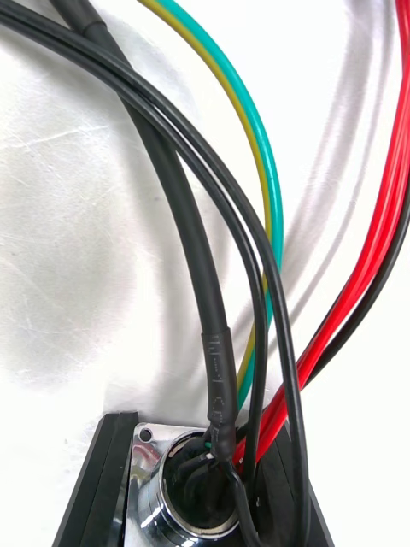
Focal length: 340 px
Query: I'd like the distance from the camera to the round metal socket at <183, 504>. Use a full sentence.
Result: The distance between the lens and the round metal socket at <183, 504> is 3.1in.
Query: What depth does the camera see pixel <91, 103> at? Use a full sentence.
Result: The depth of pixel <91, 103> is 2.9in.
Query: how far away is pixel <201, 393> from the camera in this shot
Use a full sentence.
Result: The z-distance from the camera to pixel <201, 393> is 3.7in.
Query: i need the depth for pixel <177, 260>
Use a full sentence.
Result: From the lens, pixel <177, 260> is about 3.3in away.
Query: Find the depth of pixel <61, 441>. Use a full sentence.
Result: The camera is separated from pixel <61, 441> by 3.8in.
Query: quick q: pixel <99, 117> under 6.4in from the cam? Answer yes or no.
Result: yes
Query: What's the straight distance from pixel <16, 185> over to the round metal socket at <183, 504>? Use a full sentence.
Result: In the real scene, pixel <16, 185> and the round metal socket at <183, 504> are separated by 3.3in, point to point.
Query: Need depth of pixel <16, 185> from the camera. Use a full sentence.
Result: In this image, the depth of pixel <16, 185> is roughly 3.0in.
